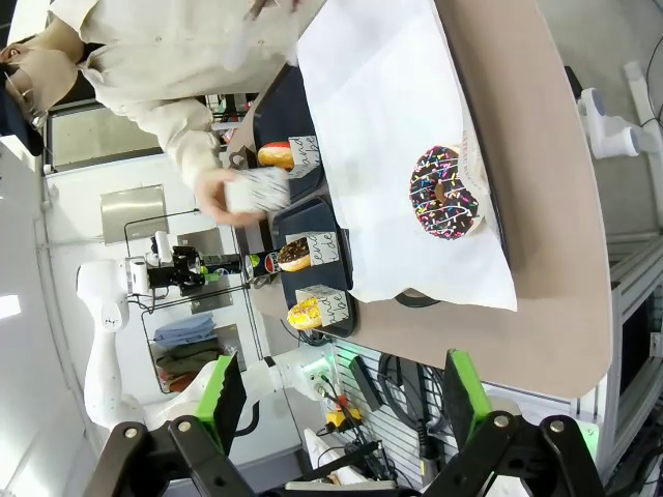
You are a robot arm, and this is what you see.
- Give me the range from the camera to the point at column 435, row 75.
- Roughly 33 centimeters.
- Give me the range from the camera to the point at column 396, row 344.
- Roughly 55 centimeters.
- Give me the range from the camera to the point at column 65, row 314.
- Roughly 309 centimeters.
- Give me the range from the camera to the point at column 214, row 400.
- Roughly 10 centimeters.
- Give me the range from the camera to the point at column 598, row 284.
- Roughly 26 centimeters.
